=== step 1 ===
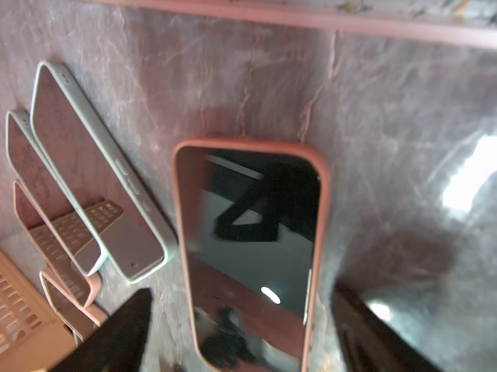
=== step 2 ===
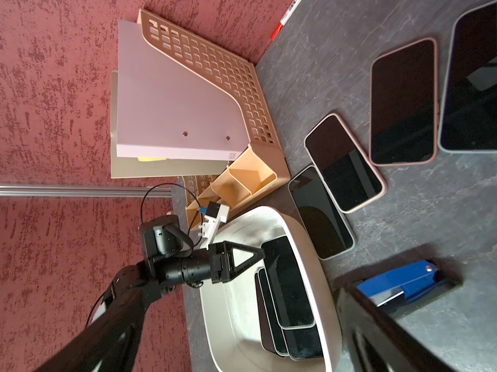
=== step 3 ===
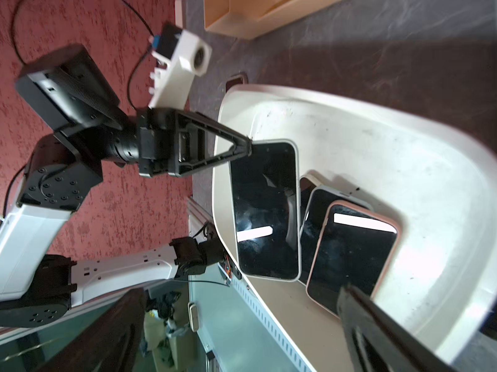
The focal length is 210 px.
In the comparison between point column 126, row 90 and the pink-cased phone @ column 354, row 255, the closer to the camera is the pink-cased phone @ column 354, row 255.
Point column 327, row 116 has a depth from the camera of 27.9 cm.
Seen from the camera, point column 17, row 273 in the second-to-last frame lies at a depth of 64.0 cm.
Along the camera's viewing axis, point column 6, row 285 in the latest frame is 27.5 cm out.
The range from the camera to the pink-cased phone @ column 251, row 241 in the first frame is 10.3 cm.
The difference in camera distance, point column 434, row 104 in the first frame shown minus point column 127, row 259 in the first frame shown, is -9.2 cm.
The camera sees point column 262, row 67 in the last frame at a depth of 37.3 cm.
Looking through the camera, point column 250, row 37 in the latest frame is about 36.4 cm away.
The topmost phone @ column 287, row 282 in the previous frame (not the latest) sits 39.8 cm from the camera.
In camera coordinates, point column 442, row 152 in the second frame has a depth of 26.3 cm.
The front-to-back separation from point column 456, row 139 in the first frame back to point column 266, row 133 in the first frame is 2.5 cm.
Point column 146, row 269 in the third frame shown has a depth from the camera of 43.7 cm.
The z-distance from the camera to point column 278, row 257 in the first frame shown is 9.8 cm.
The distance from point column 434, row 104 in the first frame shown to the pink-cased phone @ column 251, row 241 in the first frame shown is 8.3 cm.
